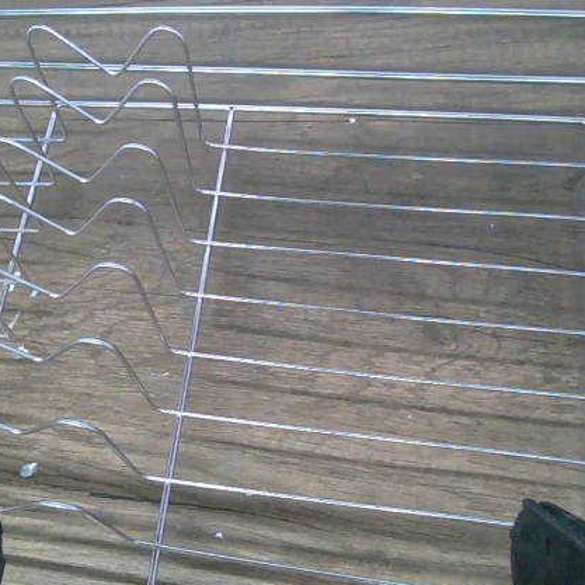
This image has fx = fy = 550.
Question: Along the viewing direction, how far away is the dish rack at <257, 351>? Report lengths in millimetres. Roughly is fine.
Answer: Estimated at 294 mm.

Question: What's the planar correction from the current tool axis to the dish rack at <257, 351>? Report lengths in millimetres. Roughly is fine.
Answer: You'd move 1 mm to the right and 60 mm down.

